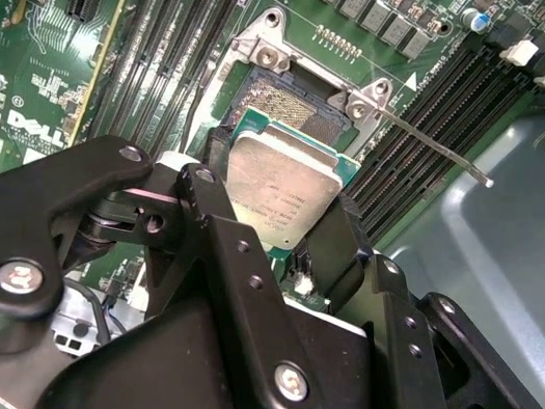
3D distance between the spot at x=358, y=254 and the spot at x=512, y=244: 9 cm
distance camera to the spot at x=459, y=188: 21 cm
the spot at x=430, y=24 to the spot at x=459, y=188 dist: 8 cm
